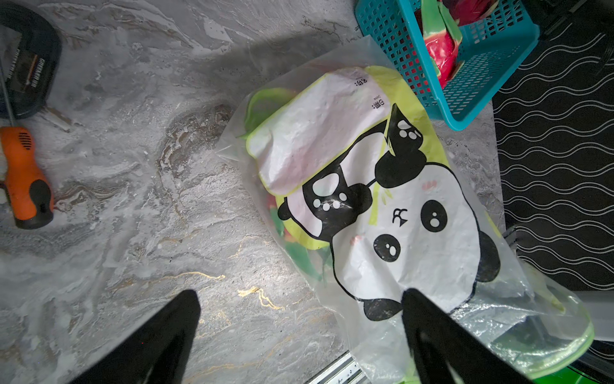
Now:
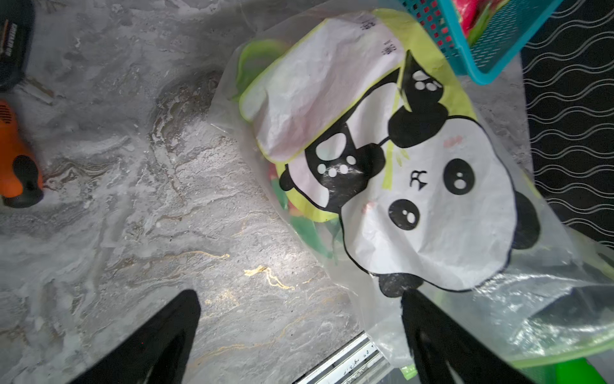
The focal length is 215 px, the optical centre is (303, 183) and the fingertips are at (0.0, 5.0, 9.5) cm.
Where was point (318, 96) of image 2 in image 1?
[316, 138]
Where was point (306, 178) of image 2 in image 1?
[302, 210]
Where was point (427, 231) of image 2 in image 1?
[406, 263]
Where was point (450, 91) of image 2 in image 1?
[428, 140]
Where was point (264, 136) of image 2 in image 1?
[266, 171]
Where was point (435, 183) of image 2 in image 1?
[414, 221]
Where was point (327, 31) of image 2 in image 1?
[326, 84]
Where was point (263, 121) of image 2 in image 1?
[266, 158]
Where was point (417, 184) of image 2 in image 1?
[399, 221]
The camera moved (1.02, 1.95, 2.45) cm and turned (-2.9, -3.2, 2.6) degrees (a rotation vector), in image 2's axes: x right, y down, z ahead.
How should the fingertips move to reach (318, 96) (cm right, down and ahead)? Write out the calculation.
Same point in image 1: (316, 138)
Lens distortion: small
With the camera's turn undone = (316, 138) rotated by (2.9, 3.2, -2.6) degrees = (326, 125)
Parallax in y = 125 − 96 = 29 px
Pixels from centre = 125 − 183 = -58 px
Depth = (focal length × move down − pixels from centre × move ahead) ÷ parallax = (215 × 1.95 − (-58) × 2.45) ÷ 29 = (419.25 − (-142.1)) ÷ 29 = 561.35 ÷ 29 = 19.4 cm
Right of the camera ≈ 1.4 cm
Down from the camera ≈ -7.3 cm
From the fingertips = (right, down, depth) − fingertips = (1.4, -7.3, 19.4) − (0.0, 5.0, 9.5) = (1.4, -12.3, 9.9) cm
Between the fingers? no
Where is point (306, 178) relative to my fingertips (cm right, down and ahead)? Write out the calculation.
Same point in image 1: (302, 210)
Lens distortion: small, but non-square pixels can throw off triangulation
Depth by eye ≈ 20.1 cm
Right of the camera = (x − centre x) × depth ÷ focal length = (306 − 303) × 20.1 ÷ 215 = 0.3 cm
Down from the camera = (y − centre y) × depth ÷ focal length = (178 − 183) × 20.1 ÷ 215 = -0.5 cm
From the fingertips = (right, down, depth) − fingertips = (0.3, -0.5, 20.1) − (0.0, 5.0, 9.5) = (0.3, -5.5, 10.6) cm
Between the fingers? no
